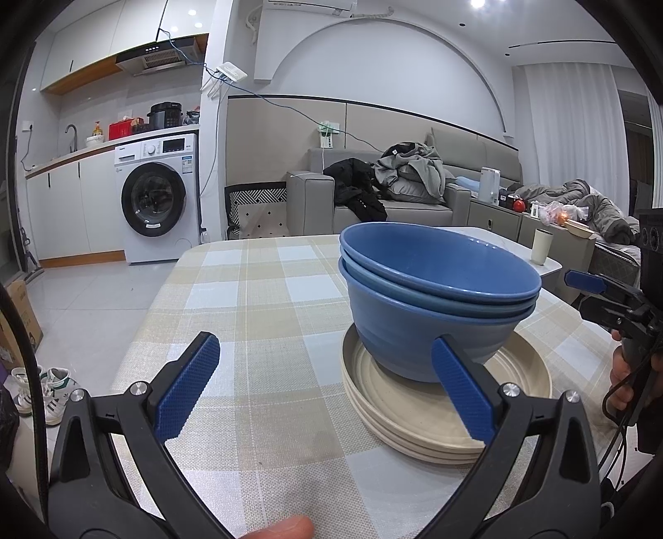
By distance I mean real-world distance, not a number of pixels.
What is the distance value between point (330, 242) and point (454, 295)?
61.3cm

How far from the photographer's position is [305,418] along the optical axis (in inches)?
8.46

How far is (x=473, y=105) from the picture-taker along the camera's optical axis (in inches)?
112.19

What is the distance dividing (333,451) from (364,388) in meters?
0.082

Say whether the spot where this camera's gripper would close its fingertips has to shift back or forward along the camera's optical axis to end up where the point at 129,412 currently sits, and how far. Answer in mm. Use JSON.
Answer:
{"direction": "back", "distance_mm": 79}

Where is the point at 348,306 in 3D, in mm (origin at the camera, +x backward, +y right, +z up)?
(-423, 44, -73)

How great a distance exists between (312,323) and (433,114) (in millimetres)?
3448

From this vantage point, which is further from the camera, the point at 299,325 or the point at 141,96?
the point at 141,96

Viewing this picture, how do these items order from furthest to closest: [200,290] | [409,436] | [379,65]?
[379,65] → [200,290] → [409,436]

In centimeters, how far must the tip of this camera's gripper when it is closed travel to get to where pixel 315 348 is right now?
20.5

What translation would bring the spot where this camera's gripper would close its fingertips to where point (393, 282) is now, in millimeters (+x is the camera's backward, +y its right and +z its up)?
(-35, 48, 22)

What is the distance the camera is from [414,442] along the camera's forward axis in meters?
0.141

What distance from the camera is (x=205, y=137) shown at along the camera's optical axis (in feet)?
5.896

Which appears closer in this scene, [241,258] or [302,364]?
[302,364]

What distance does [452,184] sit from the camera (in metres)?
2.545

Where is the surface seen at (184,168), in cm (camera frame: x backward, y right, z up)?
(-182.7, -117.4, 79.9)

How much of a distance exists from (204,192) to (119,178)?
868 millimetres

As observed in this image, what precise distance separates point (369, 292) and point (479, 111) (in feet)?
14.408

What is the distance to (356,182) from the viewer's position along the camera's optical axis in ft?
7.329

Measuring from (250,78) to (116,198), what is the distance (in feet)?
5.855

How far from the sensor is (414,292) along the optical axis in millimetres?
156

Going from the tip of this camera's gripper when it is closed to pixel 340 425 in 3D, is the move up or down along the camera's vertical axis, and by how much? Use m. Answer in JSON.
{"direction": "down", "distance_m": 0.122}

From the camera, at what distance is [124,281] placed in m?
1.660

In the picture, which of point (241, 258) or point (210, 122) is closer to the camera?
point (241, 258)

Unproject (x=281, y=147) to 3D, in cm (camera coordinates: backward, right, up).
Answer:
(-234.2, -40.9, 114.9)

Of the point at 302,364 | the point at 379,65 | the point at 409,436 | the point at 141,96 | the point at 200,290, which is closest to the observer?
the point at 409,436

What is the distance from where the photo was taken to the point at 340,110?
2335 mm
